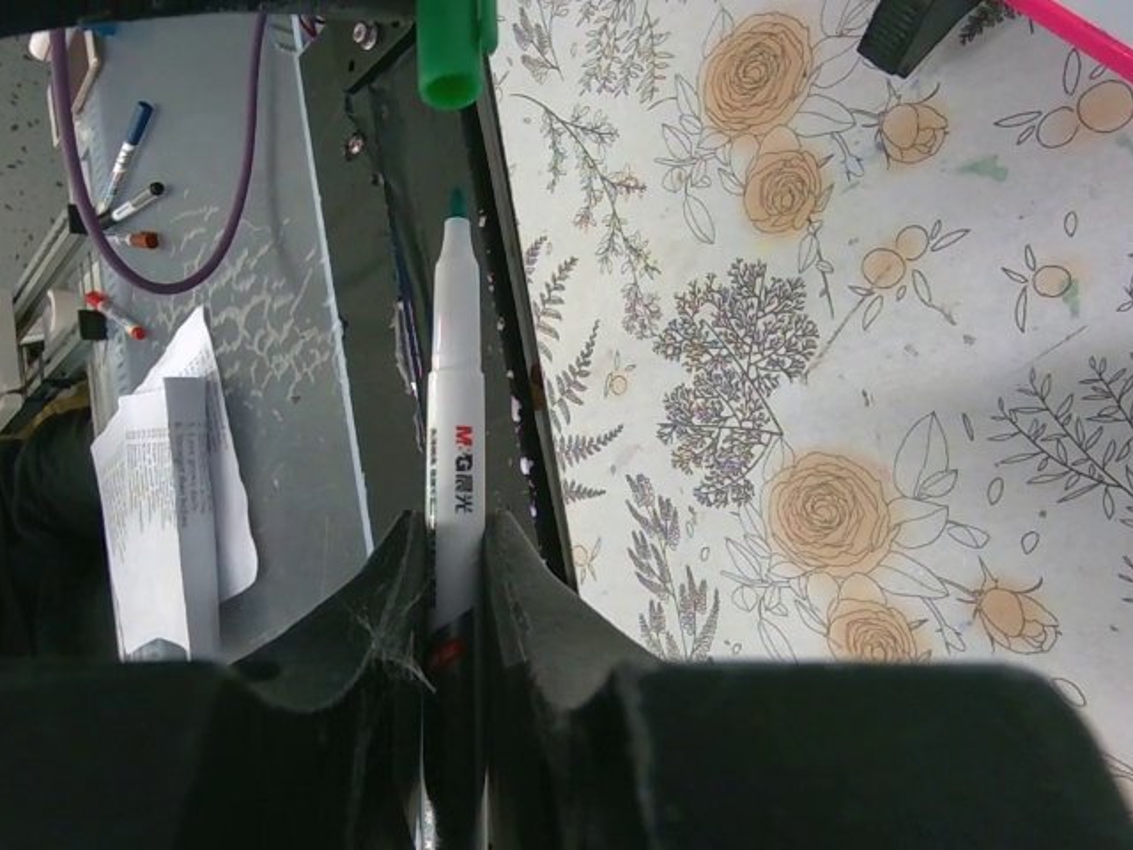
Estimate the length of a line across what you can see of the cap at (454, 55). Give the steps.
Real size ≈ 1.2 cm
Edges: (418, 55), (487, 55)
Apparent size = 487 − 418 = 69 px
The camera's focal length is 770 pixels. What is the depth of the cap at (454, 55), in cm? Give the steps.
Distance = focal length × real size / apparent size = 770 × 1.2 / 69 = 13.4 cm
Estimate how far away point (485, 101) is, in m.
0.348
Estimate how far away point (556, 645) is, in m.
0.083
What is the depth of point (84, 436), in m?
0.881
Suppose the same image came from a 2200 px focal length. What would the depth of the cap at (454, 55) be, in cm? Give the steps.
Distance = focal length × real size / apparent size = 2200 × 1.2 / 69 = 38.3 cm
